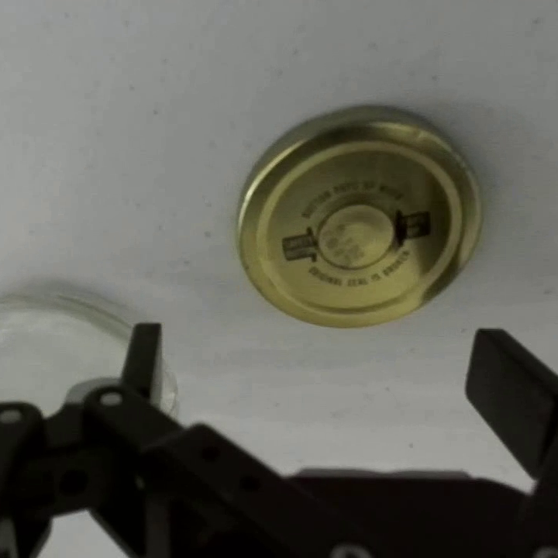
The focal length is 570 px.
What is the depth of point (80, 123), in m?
0.153
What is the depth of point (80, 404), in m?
0.118
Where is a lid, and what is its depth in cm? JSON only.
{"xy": [358, 224], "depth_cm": 15.9}
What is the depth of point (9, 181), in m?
0.164
